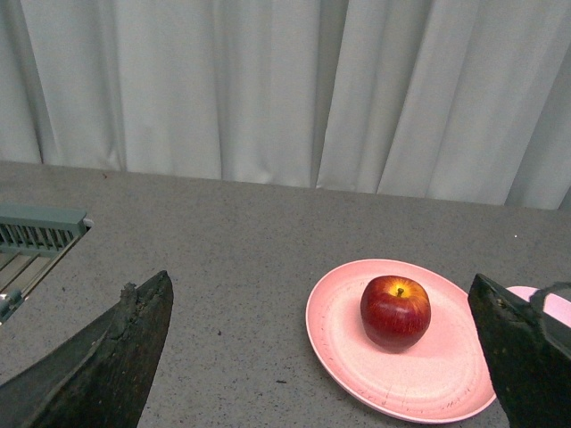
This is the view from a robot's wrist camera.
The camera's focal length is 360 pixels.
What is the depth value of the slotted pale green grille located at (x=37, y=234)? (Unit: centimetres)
62.5 centimetres.
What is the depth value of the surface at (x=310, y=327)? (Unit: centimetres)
41.2 centimetres.
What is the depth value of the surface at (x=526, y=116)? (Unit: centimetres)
64.1 centimetres.
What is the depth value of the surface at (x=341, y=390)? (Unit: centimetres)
37.5 centimetres.
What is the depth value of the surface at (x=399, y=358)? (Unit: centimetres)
40.3 centimetres.
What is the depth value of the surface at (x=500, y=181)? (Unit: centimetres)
72.0 centimetres.
